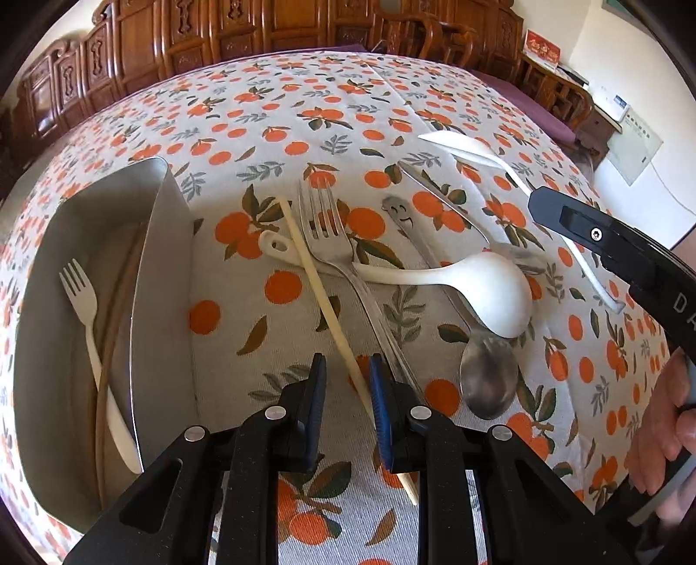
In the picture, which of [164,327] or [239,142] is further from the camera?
[239,142]

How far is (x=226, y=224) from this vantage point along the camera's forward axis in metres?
0.164

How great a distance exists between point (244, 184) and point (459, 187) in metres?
0.175

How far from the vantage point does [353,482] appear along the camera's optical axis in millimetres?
105

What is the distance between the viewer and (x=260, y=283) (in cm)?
14.7

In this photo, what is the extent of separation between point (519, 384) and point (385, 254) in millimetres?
118

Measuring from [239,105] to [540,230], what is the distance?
357mm

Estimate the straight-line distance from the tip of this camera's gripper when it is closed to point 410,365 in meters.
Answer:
0.033

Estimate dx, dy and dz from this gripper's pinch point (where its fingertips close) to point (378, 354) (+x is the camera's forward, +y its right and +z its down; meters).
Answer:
(0.001, 0.015, -0.005)

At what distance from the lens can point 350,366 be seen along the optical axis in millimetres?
131

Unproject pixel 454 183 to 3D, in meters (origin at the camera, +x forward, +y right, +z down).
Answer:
(0.202, 0.092, -0.097)

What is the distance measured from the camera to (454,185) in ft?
0.658

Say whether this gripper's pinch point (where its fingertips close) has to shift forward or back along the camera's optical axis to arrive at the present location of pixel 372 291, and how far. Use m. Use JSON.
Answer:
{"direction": "forward", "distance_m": 0.020}

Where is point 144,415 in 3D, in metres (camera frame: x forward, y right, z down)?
(0.066, -0.071, 0.042)

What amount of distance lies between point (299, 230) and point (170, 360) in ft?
0.355

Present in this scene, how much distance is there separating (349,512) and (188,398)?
0.314 feet

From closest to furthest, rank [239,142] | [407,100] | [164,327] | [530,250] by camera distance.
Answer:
[164,327] < [530,250] < [239,142] < [407,100]

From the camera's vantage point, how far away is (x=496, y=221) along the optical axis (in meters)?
0.186

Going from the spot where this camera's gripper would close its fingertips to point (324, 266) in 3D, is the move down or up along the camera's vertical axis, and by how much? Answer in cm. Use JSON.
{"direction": "up", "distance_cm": 5.2}

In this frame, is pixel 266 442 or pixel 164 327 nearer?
pixel 266 442

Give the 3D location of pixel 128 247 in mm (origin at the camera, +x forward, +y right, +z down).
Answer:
(148, -164, -36)

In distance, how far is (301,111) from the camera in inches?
9.46

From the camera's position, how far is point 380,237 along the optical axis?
16.8 cm

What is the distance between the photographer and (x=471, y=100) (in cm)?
32.2

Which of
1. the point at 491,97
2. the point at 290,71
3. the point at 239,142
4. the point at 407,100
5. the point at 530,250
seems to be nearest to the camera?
the point at 530,250

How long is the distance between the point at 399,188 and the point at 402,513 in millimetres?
212

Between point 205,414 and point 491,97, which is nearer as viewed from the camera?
point 205,414
